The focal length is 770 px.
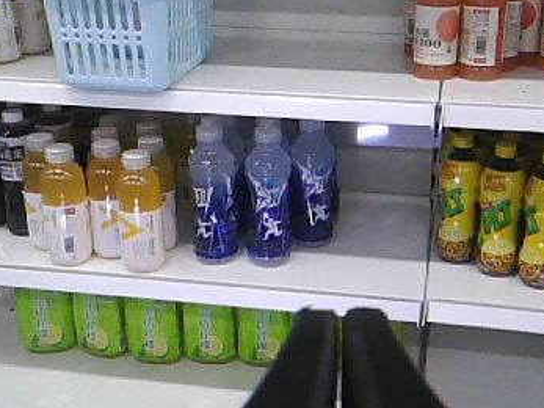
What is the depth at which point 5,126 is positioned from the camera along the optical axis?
1.279 m

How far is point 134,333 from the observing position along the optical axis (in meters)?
1.411

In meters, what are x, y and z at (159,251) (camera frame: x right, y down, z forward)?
(-0.171, 0.073, 1.202)

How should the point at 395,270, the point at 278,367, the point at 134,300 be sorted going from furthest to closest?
the point at 134,300, the point at 395,270, the point at 278,367

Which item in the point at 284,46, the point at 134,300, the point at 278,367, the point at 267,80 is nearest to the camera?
the point at 278,367

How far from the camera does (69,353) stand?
4.780 ft

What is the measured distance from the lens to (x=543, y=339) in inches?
55.76

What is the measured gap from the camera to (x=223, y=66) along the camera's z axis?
1170 millimetres

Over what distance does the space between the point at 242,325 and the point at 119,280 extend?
27.2 centimetres

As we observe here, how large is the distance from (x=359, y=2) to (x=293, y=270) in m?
0.469

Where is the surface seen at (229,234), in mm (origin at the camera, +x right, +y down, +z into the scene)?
(-66, 48, 1212)

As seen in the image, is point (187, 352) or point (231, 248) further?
point (187, 352)

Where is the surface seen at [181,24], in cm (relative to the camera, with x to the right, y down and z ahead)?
(-12.3, -24.2, 105.3)

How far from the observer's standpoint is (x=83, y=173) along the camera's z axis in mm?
1240

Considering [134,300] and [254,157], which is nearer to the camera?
[254,157]

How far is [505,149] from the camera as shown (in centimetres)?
109.3

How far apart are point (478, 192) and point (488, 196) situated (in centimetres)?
2.7

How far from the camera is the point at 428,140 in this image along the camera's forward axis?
137.0cm

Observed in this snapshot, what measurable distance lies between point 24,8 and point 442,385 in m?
0.904

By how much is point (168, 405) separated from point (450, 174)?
600 mm

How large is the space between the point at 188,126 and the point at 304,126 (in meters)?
0.214

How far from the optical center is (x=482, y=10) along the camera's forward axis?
1029 mm

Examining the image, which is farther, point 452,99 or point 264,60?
point 264,60
